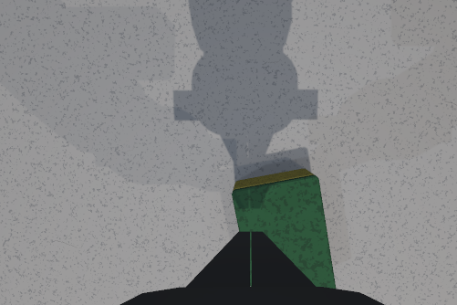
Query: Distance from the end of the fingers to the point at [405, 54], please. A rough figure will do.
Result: 19cm
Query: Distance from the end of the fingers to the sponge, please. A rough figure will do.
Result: 4cm
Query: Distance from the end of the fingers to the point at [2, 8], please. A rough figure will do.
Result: 26cm
